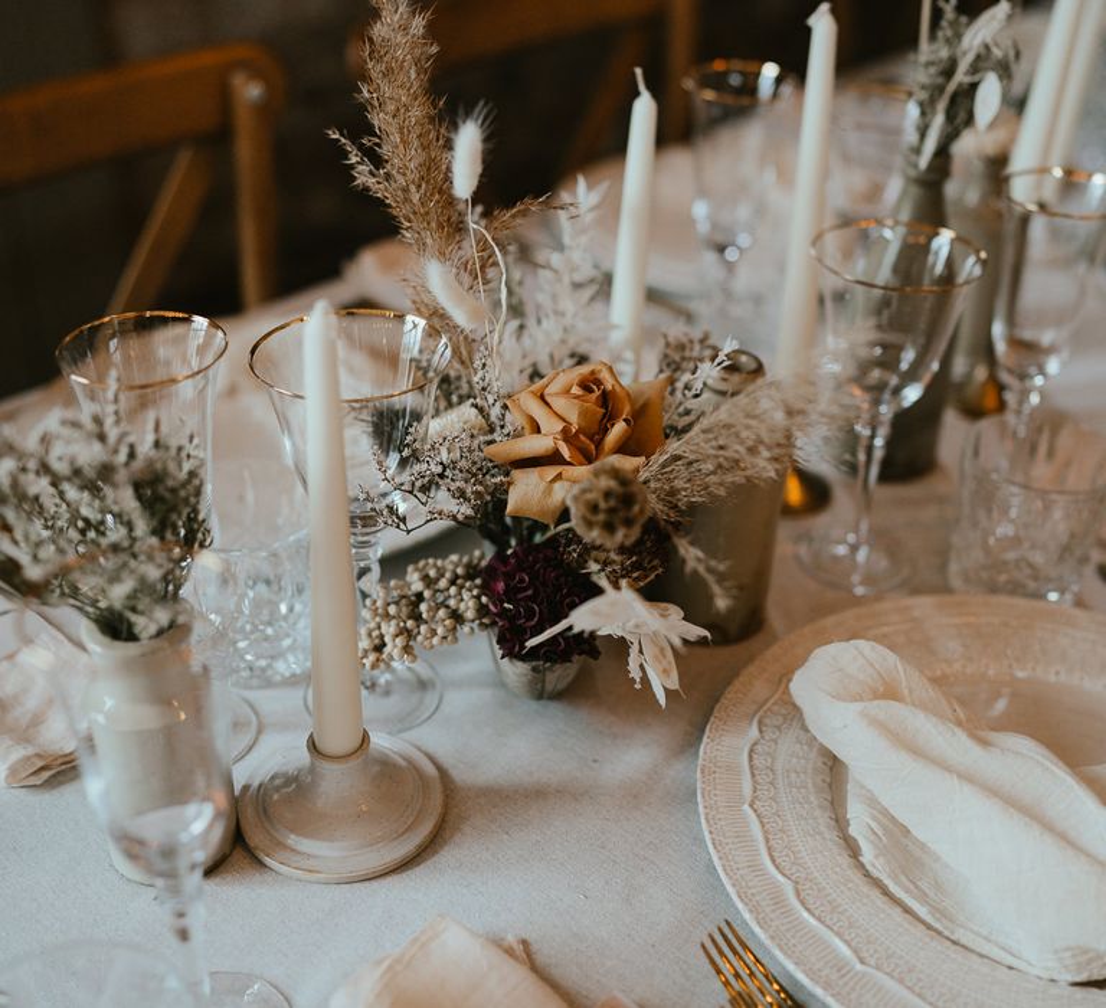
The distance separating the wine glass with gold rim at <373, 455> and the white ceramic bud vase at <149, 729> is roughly 17.2 centimetres.
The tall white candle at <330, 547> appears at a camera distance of 79.2 centimetres.
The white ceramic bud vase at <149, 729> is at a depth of 76.2 centimetres.
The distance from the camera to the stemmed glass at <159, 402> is 81.6 centimetres.
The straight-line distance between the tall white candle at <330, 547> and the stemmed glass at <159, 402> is 10.6 centimetres.
